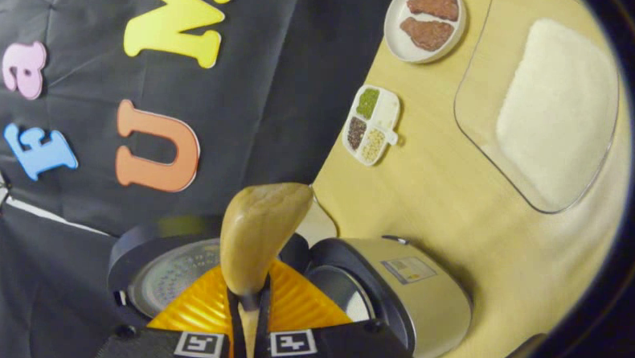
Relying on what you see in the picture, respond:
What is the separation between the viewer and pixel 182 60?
55.7 centimetres

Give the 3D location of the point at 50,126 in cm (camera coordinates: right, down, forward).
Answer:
(-87.1, -18.5, 49.6)

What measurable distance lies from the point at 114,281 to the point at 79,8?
84.3 cm

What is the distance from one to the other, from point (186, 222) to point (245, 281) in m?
0.136

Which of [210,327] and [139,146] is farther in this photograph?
[139,146]

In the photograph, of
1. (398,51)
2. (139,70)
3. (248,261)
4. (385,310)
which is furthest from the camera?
(139,70)

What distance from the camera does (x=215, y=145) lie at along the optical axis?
699mm

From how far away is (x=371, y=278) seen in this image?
209 millimetres

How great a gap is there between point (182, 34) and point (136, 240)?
0.631 metres

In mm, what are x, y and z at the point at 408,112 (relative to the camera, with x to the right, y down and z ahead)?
(177, -133, 451)

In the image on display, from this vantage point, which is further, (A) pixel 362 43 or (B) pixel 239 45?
(A) pixel 362 43

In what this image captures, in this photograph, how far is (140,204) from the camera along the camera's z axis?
0.731m

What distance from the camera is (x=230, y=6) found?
1.668ft

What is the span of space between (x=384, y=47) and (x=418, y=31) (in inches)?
5.50

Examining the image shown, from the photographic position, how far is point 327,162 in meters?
0.708

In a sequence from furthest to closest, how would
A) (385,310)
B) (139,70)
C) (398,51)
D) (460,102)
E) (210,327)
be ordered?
(139,70)
(398,51)
(460,102)
(385,310)
(210,327)

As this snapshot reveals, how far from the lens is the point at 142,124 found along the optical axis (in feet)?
2.007

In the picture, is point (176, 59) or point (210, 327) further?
point (176, 59)

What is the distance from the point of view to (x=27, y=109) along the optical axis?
0.423 m

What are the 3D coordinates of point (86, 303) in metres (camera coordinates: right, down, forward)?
(-0.754, 0.553, 0.539)

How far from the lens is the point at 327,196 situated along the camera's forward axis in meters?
0.666

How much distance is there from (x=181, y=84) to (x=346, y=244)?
0.631m

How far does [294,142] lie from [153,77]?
0.465 m
